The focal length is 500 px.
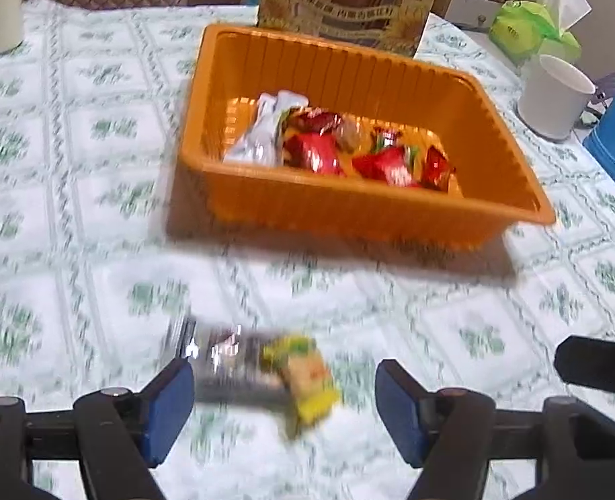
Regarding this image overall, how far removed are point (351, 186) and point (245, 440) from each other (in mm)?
162

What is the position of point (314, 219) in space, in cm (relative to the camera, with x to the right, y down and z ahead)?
(0.5, -2.2, 35.9)

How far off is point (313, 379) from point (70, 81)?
0.360 m

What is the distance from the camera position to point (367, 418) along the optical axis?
0.922ft

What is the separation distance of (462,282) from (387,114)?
0.202 m

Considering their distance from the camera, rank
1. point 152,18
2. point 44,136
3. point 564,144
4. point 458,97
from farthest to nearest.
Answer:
point 564,144 → point 152,18 → point 458,97 → point 44,136

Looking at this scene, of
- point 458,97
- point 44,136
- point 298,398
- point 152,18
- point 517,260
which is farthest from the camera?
point 152,18

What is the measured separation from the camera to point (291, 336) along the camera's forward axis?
27.3 centimetres

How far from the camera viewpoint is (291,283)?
333 millimetres

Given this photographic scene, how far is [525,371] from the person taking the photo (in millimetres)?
331

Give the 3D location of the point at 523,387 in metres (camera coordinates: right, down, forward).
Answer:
(0.152, 0.096, 0.321)

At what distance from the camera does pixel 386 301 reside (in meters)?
0.341

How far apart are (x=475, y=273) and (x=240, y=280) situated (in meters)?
0.187

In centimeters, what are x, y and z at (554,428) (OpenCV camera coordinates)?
(4.5, 3.2, 8.0)

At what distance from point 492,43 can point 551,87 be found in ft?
0.988

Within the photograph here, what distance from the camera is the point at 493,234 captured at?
382 millimetres

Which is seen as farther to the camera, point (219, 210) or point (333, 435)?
point (219, 210)

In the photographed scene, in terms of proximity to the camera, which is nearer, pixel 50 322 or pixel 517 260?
pixel 50 322

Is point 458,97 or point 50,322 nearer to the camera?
point 50,322

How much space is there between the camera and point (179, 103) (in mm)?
435

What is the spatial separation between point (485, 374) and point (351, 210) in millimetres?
147

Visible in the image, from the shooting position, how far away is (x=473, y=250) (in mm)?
401

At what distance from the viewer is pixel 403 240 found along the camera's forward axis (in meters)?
0.387
